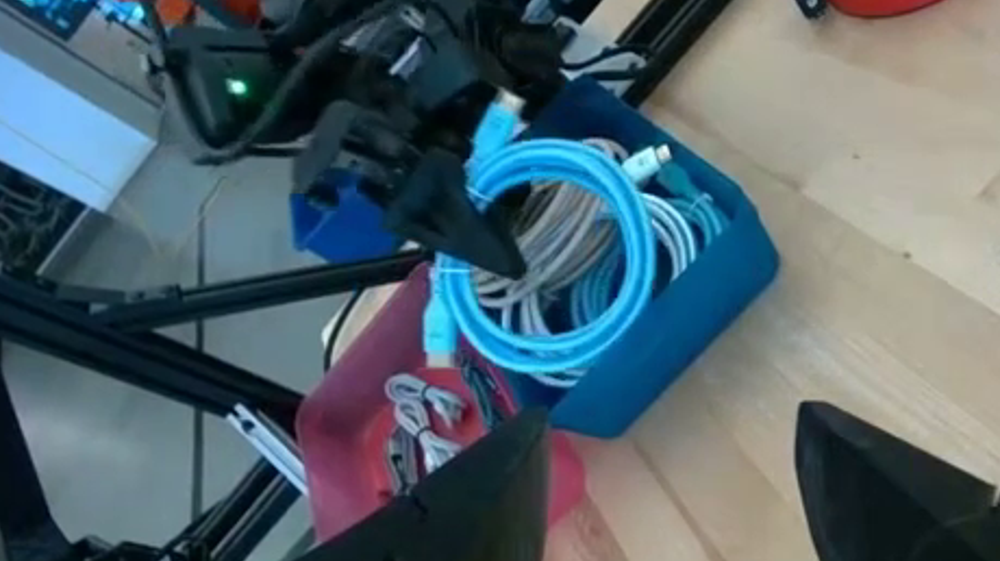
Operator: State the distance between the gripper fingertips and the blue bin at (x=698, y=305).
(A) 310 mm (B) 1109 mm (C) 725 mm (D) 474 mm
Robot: A
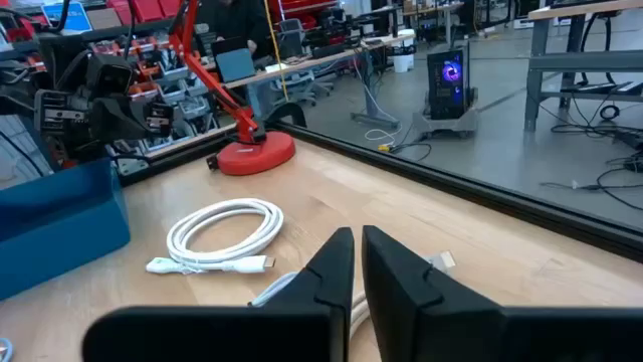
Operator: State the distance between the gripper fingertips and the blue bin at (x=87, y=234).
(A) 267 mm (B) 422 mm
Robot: B
